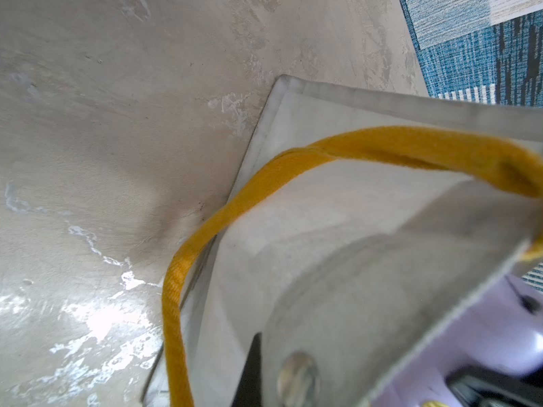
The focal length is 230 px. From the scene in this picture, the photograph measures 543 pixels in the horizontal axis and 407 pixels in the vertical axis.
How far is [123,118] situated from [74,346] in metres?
0.155

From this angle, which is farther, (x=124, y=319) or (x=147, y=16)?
(x=124, y=319)

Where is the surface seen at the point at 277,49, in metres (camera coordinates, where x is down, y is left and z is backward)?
(-0.148, -0.006, -0.229)

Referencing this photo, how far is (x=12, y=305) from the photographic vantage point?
0.460 ft

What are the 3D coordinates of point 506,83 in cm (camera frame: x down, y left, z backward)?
(-23.7, -49.7, -47.3)

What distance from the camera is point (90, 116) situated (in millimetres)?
148

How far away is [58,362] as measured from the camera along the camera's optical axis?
6.28 inches

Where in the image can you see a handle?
(378,144)

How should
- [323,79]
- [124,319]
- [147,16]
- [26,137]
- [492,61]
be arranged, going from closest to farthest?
[26,137] < [147,16] < [124,319] < [323,79] < [492,61]

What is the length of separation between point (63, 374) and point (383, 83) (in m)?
0.486

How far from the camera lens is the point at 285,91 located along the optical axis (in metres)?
0.232

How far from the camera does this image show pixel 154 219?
0.183 m

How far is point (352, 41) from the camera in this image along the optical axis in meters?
0.298

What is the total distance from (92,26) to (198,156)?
9.9 cm

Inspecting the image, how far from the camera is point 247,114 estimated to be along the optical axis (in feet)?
0.724

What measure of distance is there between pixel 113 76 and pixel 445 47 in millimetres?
606

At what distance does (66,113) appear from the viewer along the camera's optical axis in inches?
5.52

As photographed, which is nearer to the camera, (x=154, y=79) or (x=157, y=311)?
(x=154, y=79)
